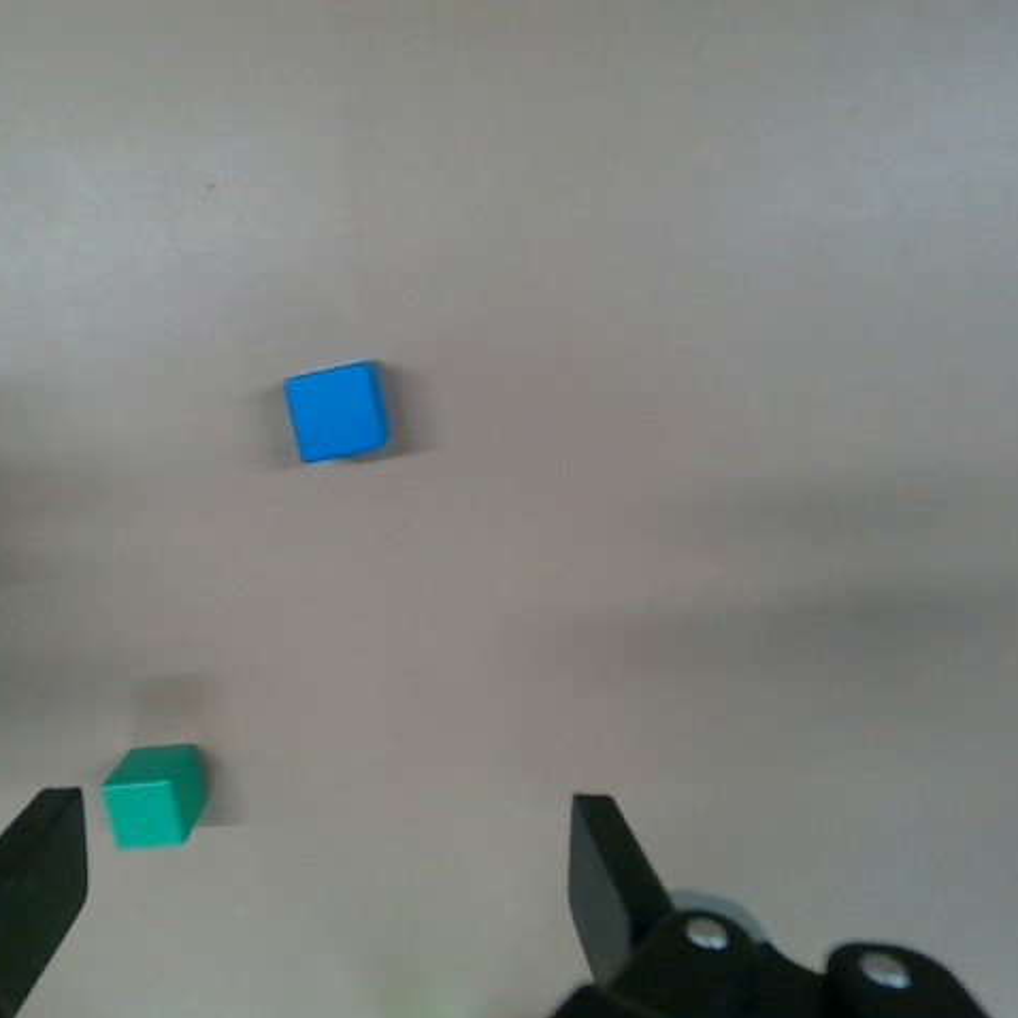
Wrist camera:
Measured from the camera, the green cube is 54.0 cm away.
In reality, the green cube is 6.8 cm wide.
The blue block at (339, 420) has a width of 5.3 cm.
